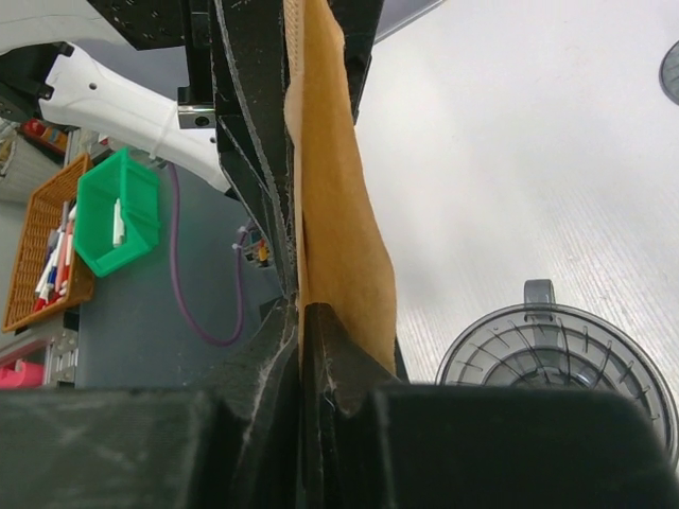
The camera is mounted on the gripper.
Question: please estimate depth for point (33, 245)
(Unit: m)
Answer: Looks like 0.846 m.

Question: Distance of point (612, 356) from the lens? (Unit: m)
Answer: Around 0.230 m.

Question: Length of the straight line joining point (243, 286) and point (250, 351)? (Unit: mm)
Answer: Just about 533 mm.

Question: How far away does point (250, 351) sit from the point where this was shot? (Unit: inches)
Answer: Roughly 3.8 in from the viewpoint.

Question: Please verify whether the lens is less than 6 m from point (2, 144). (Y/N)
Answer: Y

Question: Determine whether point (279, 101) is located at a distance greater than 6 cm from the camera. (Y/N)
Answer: Y

